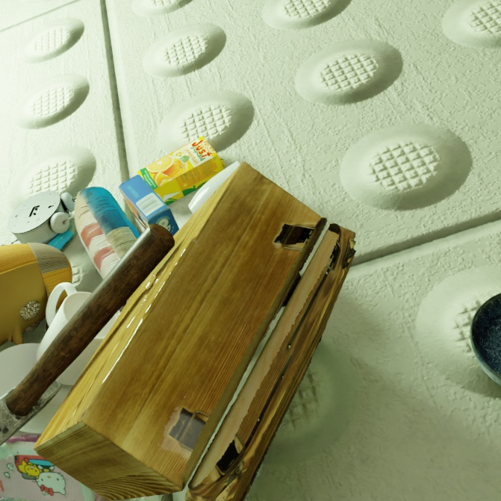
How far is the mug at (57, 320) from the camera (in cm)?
84.5
